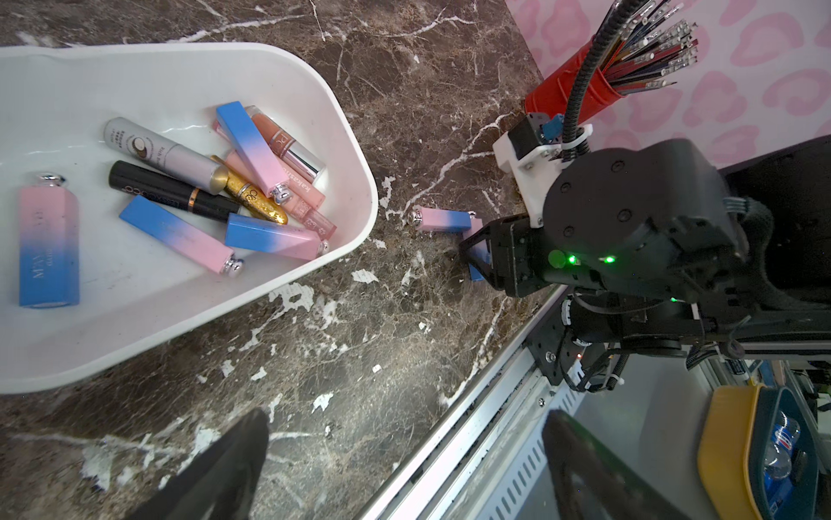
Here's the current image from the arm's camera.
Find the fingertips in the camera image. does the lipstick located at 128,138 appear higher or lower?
Higher
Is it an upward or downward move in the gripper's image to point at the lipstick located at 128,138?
Up
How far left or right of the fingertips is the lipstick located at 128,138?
Left 193 mm
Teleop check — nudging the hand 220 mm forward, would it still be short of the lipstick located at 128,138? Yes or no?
No
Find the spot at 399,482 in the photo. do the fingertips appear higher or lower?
Higher
